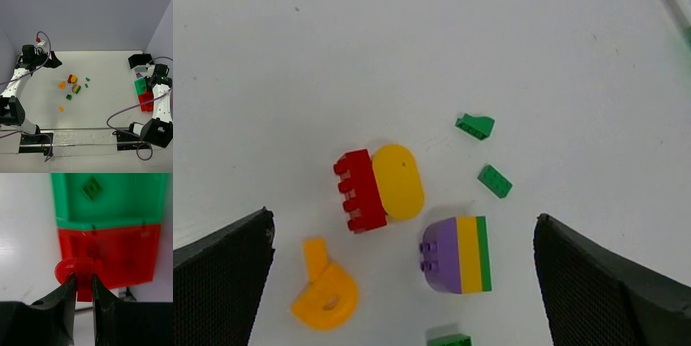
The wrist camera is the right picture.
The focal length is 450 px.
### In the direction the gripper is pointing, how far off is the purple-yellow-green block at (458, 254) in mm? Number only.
103

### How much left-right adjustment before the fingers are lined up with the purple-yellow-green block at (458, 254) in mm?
right by 37

